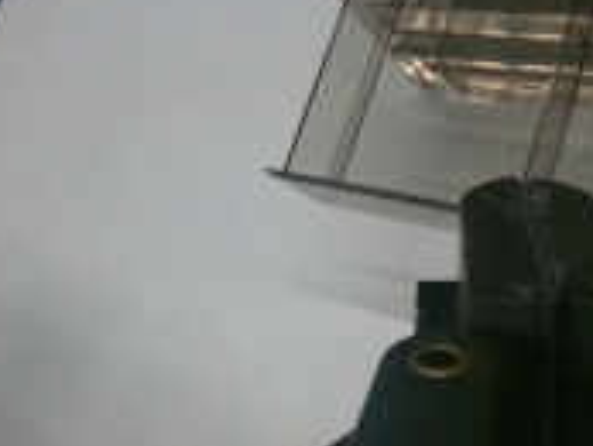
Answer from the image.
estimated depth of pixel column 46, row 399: 34.4 centimeters.
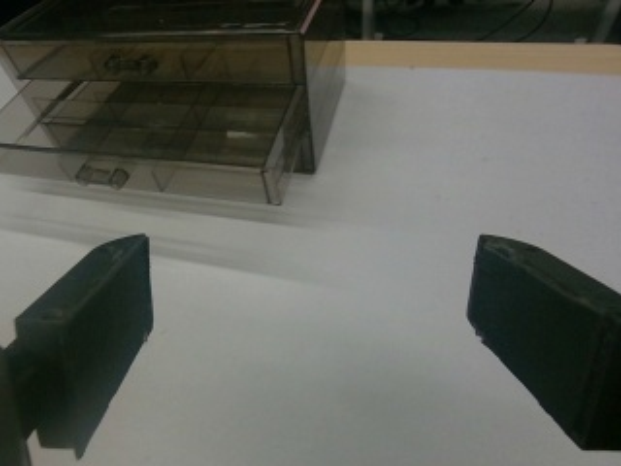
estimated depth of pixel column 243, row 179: 23.4 centimeters.
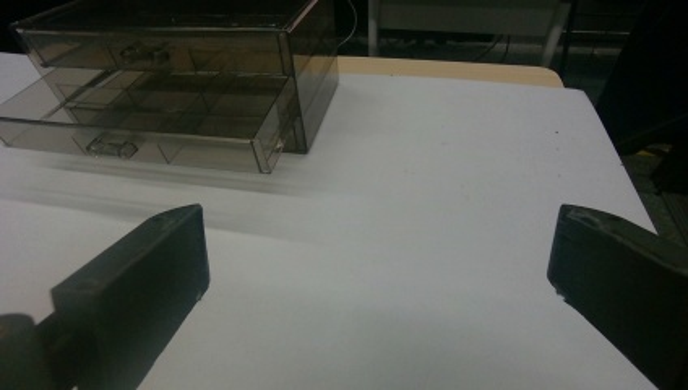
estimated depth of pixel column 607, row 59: 163.5 centimeters.
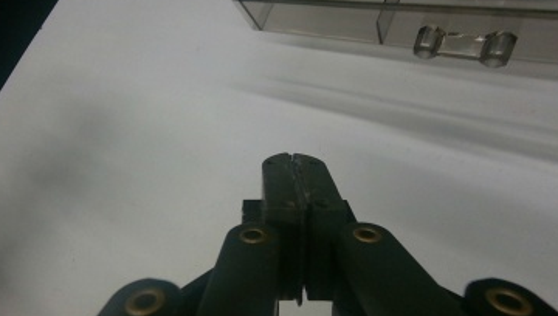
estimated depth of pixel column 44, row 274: 24.8 centimeters.
